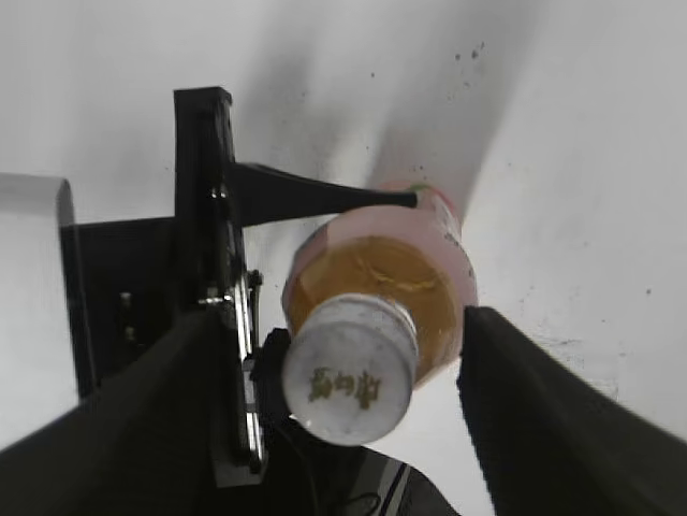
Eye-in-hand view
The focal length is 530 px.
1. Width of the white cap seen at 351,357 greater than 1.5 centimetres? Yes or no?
Yes
